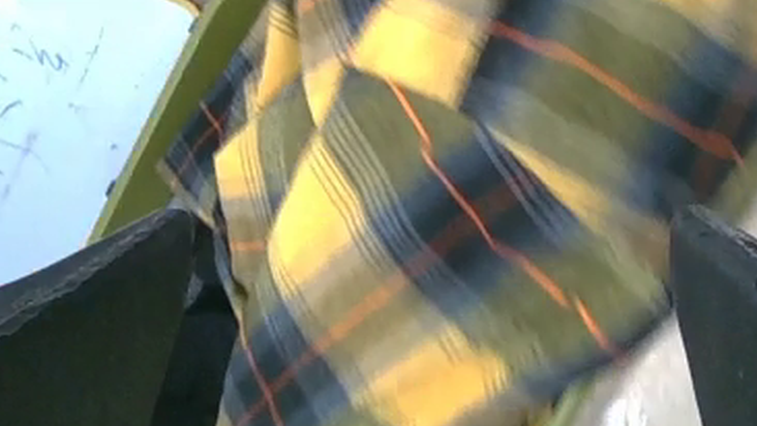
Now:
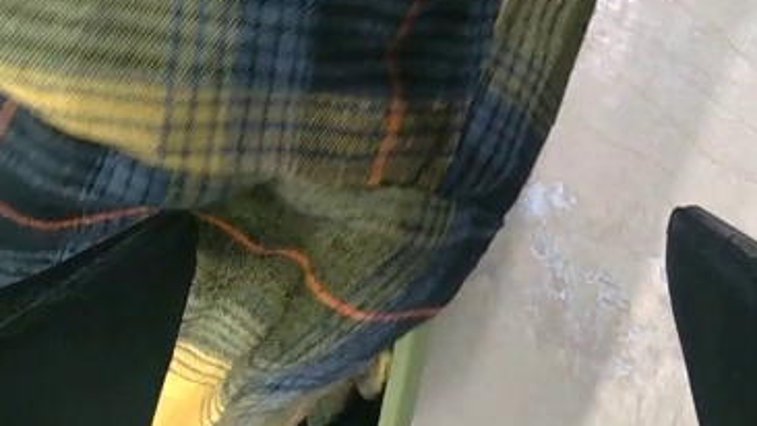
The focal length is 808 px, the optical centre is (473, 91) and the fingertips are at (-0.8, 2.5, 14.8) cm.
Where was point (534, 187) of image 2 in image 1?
[615, 402]
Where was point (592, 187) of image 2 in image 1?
[661, 412]
